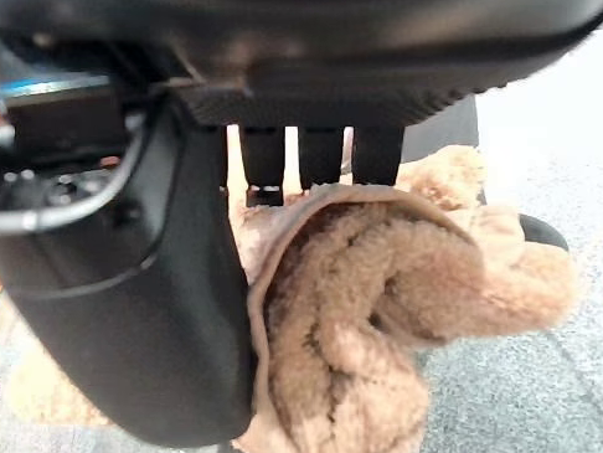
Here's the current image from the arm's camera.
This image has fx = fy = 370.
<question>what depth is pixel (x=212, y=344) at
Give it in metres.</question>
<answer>0.071 metres</answer>
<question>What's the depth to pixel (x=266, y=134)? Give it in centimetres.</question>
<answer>12.1 centimetres</answer>
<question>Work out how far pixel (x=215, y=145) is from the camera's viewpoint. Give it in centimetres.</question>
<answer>7.2 centimetres</answer>
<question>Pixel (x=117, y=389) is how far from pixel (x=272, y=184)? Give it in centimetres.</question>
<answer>8.3 centimetres</answer>
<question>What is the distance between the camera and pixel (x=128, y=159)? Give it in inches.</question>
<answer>2.1 inches</answer>
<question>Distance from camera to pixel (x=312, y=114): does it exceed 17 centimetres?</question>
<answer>no</answer>
